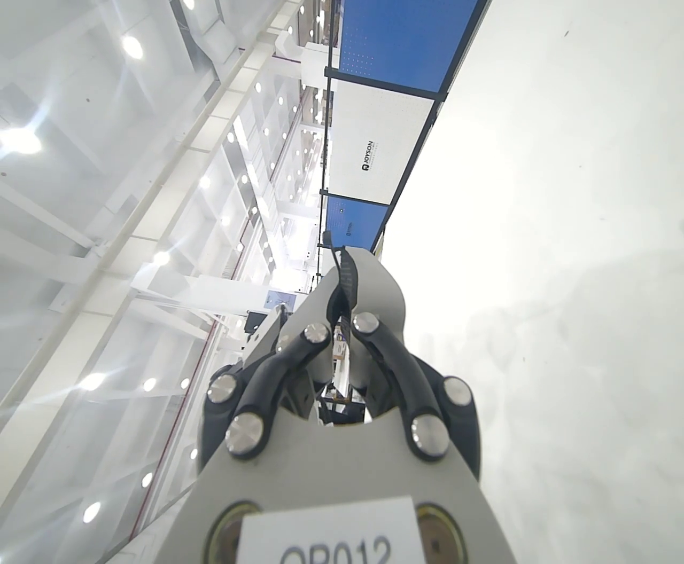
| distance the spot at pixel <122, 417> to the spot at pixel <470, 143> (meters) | 5.43 |
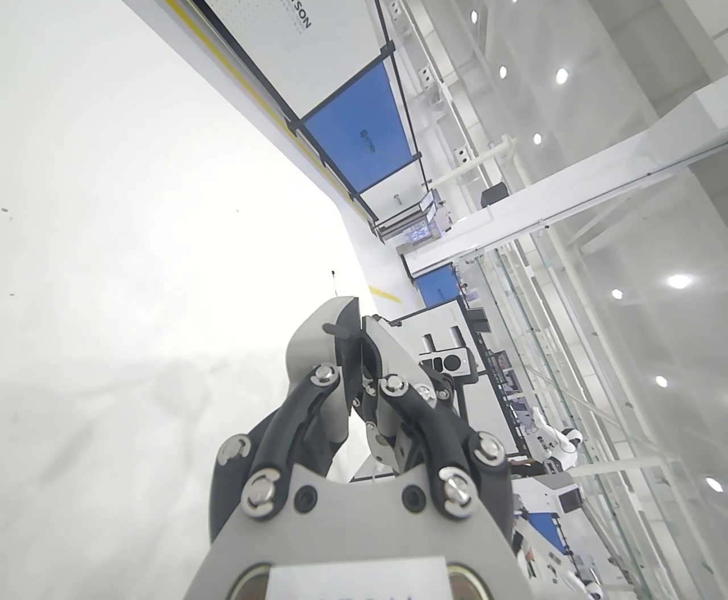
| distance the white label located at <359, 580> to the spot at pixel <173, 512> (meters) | 0.17 |
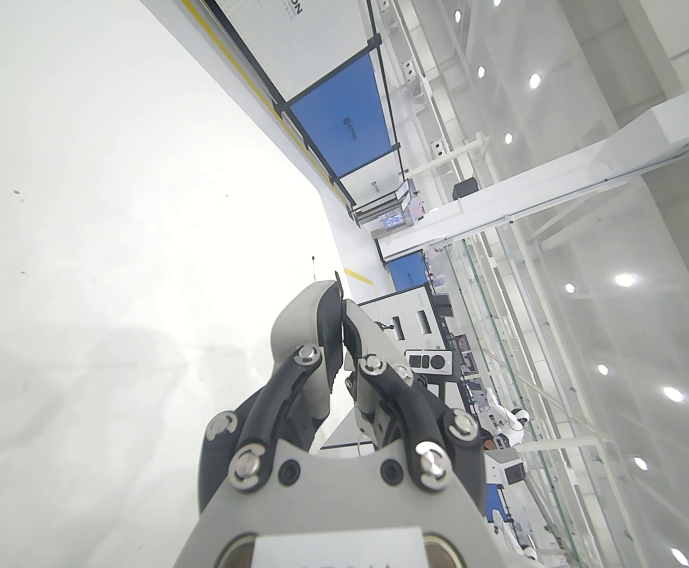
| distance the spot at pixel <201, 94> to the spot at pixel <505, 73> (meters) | 4.49 |
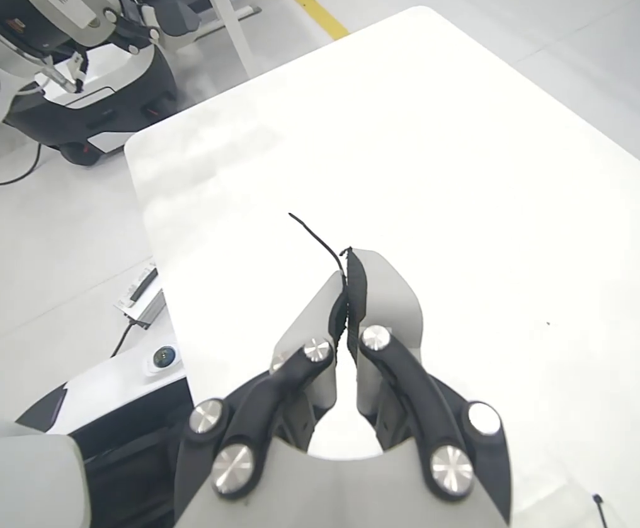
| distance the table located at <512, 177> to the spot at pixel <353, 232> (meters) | 0.21 |
